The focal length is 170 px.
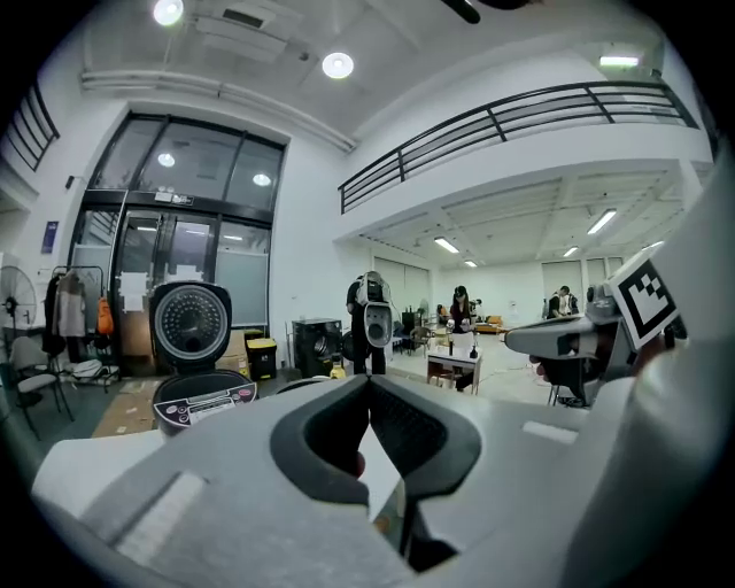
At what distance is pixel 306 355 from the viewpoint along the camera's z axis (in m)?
2.137

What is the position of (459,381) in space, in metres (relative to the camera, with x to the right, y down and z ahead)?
(1.131, 1.088, 1.796)

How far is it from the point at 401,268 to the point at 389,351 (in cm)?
264.7

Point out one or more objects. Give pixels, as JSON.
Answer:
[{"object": "cooker", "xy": [207, 396]}]

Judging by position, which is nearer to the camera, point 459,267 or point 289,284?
point 289,284

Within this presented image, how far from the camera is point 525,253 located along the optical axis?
13.734 ft

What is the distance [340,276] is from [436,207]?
220.1cm

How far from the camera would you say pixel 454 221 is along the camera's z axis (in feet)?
9.562

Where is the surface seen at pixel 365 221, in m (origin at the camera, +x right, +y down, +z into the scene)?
(-0.001, -1.183, 2.780)

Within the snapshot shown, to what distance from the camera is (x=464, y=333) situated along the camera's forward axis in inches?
81.94

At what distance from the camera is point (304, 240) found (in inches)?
117.72

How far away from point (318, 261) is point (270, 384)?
7.254 ft

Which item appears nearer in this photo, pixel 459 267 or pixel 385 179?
pixel 385 179

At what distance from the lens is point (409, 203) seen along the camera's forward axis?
2.187 m

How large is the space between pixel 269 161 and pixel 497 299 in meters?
7.461

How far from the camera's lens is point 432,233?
3650 mm

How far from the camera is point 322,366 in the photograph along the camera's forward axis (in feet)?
7.370

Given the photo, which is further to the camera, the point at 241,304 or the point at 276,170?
the point at 276,170
